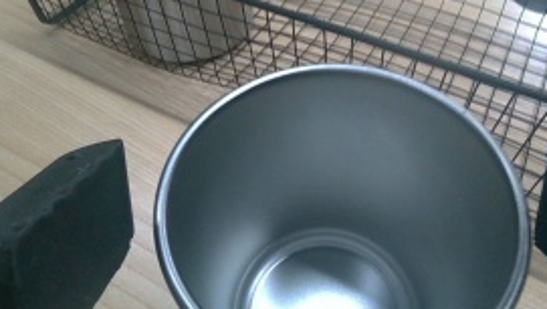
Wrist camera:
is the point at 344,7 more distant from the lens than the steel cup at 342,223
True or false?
true

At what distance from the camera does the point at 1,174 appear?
0.242 m.

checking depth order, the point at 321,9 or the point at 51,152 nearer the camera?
The point at 51,152 is closer to the camera.

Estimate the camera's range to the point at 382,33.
Maybe 0.293 m.

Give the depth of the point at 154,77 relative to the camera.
I'd estimate 0.279 m.

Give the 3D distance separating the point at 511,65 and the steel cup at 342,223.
It's about 0.198 m.

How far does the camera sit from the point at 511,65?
It's roughly 0.268 m from the lens.

